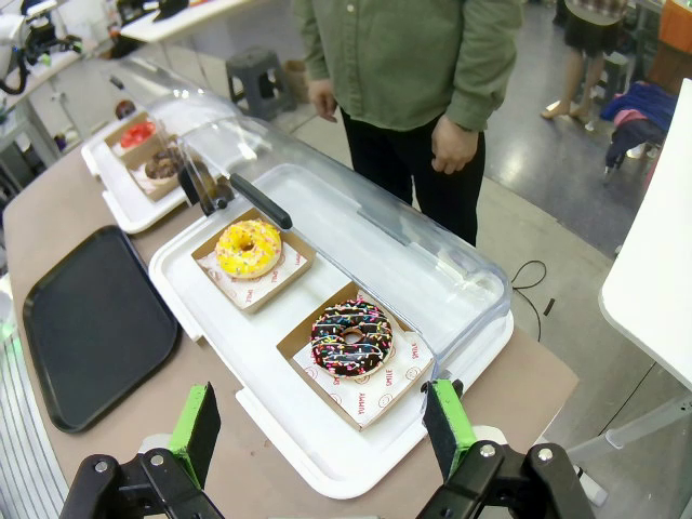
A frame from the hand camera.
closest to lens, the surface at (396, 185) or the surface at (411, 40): The surface at (411, 40)
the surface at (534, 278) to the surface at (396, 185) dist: 78 centimeters
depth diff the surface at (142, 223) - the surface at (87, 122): -209 centimeters
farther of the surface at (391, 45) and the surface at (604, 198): The surface at (604, 198)
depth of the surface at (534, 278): 144 centimeters
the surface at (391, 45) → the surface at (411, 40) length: 4 centimeters
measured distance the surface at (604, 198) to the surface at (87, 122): 376 centimeters
